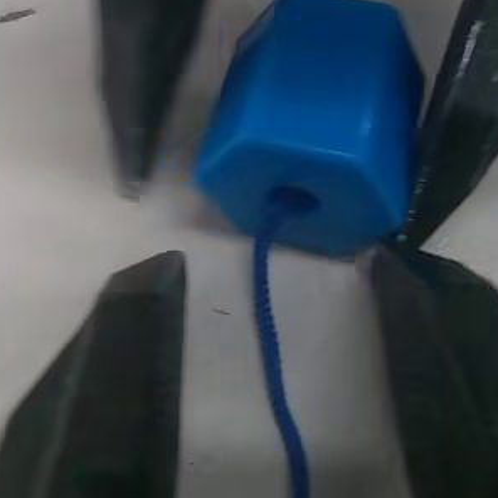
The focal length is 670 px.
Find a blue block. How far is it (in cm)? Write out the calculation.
Position in the image: (315, 115)
Edge pixels: (220, 95), (413, 144)
Span in pixels = √((413 - 220)² + (144 - 95)²) = 199 px
True span ≈ 2.9 cm
Depth = focal length × true span / span in pixels = 670 × 2.9 / 199 = 9.8 cm
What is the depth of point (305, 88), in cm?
9.2
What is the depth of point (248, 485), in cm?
8.8
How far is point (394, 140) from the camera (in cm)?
9.3
